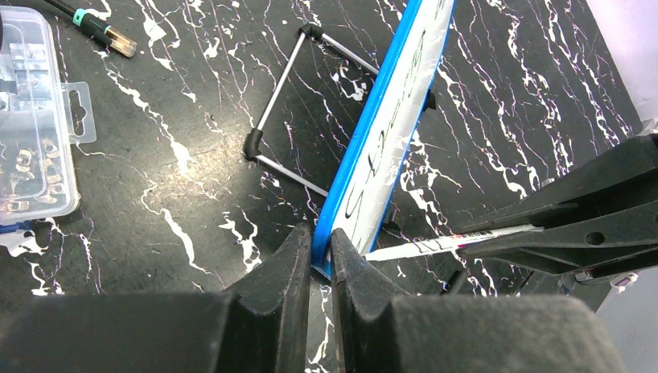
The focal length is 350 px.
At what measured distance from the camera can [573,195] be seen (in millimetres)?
215

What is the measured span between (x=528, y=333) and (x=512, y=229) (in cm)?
23.6

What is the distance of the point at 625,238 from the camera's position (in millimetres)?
193

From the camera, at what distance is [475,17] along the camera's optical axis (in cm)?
47.6

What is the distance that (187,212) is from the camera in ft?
0.93

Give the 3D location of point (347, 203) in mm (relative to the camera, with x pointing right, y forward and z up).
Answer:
(8, 150, -7)

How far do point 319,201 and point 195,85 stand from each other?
6.01 inches

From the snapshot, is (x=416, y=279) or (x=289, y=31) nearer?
(x=289, y=31)

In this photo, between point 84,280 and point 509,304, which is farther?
point 84,280

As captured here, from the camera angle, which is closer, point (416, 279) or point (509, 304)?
point (509, 304)

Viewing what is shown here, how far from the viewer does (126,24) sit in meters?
0.28

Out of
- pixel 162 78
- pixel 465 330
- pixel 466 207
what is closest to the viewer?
pixel 465 330

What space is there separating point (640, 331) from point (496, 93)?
1.525ft

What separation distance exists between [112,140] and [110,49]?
0.245 feet

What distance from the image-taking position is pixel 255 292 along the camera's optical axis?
0.08 m

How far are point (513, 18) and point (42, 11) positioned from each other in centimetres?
56.2

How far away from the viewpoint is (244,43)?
32.5cm

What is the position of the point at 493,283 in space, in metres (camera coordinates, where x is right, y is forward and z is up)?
(0.204, 0.429, -0.120)

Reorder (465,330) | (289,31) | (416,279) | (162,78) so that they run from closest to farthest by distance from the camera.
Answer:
(465,330), (162,78), (289,31), (416,279)

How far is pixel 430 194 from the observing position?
40.1 cm

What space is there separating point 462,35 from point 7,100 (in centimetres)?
47.3

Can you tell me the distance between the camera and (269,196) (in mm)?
317

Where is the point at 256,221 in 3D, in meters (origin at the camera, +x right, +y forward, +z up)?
(-0.065, 0.309, -0.032)
